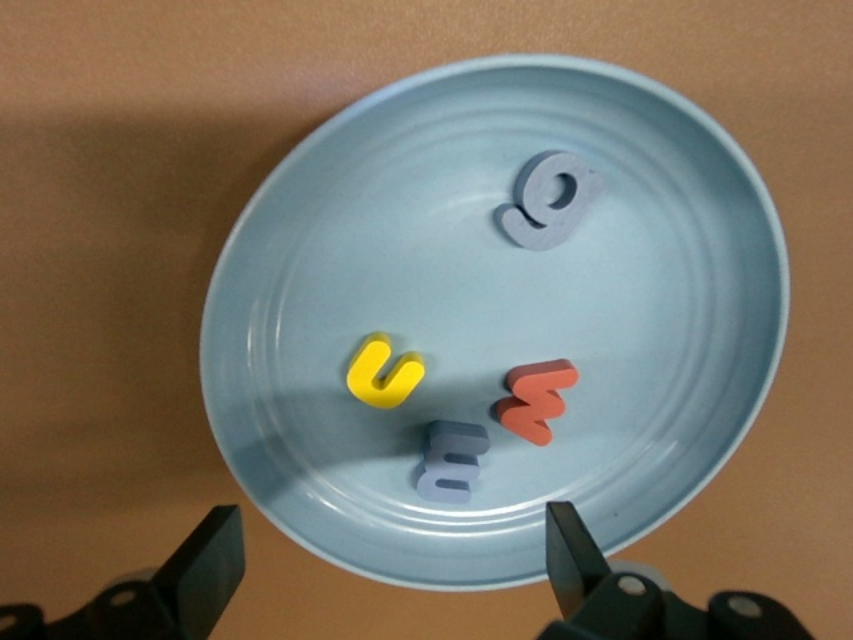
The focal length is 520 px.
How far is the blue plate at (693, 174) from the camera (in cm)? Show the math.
Physical span: about 19.0 cm
Opposite edges: (210, 425), (777, 218)
Span in pixels = sqrt((777 - 210)^2 + (425 - 218)^2) = 604 px
Distance = focal length * physical span / span in pixels = 520 * 19.0 / 604 = 16.4 cm
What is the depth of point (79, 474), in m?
0.196
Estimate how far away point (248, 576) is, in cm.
22.8
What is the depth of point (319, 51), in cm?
14.9
